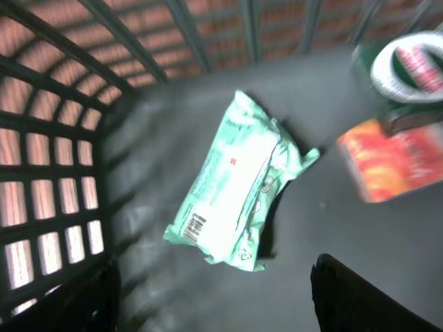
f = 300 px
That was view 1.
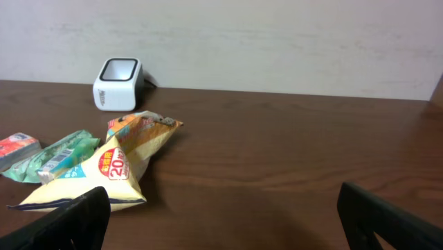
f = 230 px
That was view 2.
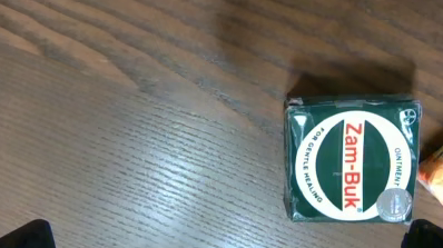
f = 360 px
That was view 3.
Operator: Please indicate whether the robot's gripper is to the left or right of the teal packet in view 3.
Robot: left
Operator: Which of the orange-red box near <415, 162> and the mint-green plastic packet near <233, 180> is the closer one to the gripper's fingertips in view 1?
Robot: the mint-green plastic packet
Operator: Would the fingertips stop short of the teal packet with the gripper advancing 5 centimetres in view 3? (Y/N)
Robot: Y
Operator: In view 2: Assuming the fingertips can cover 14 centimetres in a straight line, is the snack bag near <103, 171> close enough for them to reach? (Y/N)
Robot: N
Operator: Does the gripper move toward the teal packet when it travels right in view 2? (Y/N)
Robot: N
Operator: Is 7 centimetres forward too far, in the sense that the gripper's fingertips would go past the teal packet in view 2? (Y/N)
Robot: N
